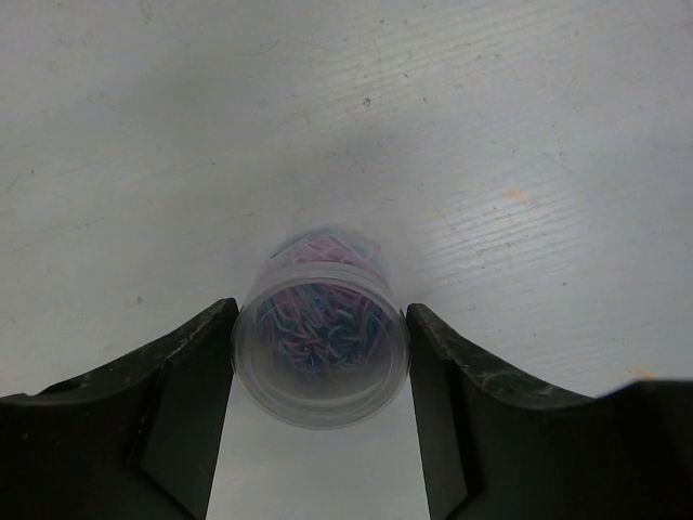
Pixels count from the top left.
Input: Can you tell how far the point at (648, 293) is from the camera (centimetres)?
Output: 17.6 centimetres
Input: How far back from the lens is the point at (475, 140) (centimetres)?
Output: 16.3 centimetres
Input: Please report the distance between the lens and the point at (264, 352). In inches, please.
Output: 5.5 inches
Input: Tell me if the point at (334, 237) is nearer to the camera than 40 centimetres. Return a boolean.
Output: true
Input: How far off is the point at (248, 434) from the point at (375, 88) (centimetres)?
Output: 17.0 centimetres
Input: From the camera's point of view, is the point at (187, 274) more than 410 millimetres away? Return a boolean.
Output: false
